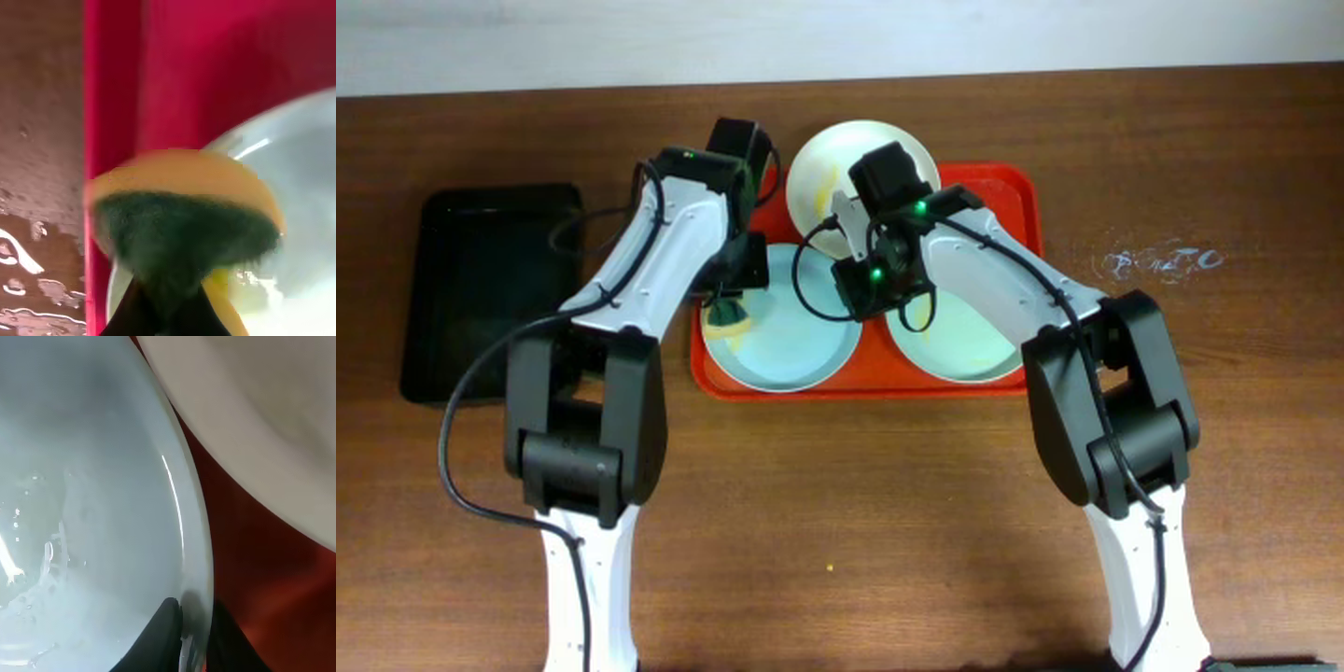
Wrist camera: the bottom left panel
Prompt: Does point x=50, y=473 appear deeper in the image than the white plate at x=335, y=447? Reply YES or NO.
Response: YES

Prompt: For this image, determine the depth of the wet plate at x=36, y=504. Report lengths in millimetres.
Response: 108 mm

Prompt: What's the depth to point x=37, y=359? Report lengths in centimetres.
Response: 9.8 cm

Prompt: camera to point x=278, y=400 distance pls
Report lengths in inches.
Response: 3.0 in

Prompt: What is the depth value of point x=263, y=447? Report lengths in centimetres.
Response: 7.6 cm

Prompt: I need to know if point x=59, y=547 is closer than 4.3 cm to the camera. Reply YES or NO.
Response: NO

